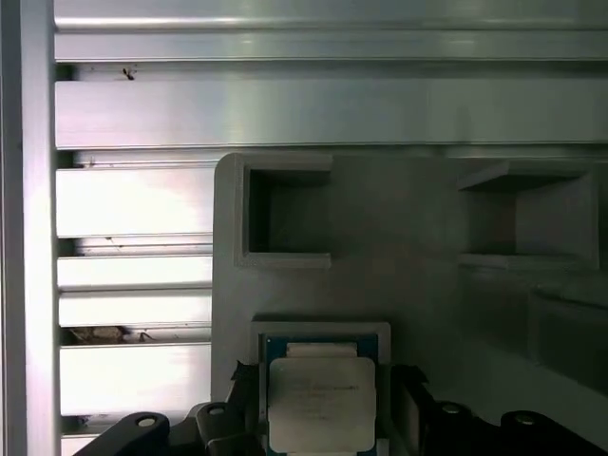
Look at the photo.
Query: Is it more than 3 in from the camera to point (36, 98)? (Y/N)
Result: Y.
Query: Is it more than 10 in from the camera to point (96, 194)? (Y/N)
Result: N.
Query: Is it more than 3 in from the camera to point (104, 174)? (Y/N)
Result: Y.
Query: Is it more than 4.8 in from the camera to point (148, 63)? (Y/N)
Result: Y.
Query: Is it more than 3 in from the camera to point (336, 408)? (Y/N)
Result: Y.
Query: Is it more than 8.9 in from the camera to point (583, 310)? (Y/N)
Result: N.
